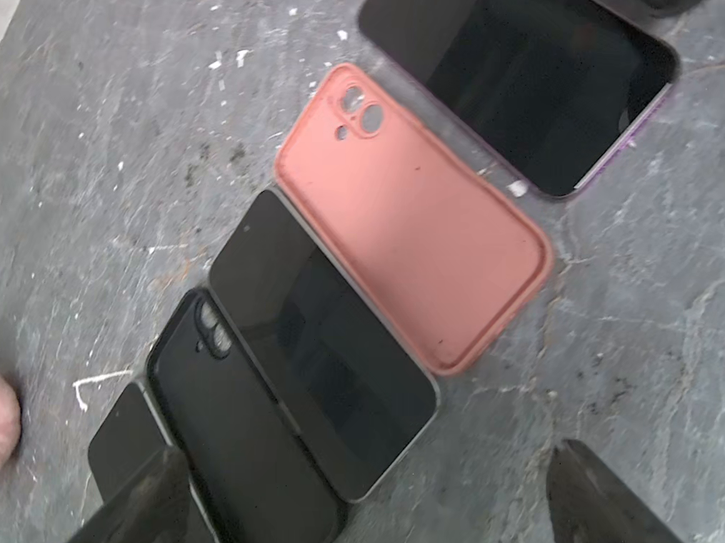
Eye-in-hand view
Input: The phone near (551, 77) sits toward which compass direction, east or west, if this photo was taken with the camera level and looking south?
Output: west
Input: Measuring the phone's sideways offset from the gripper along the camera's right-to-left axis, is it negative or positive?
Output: negative
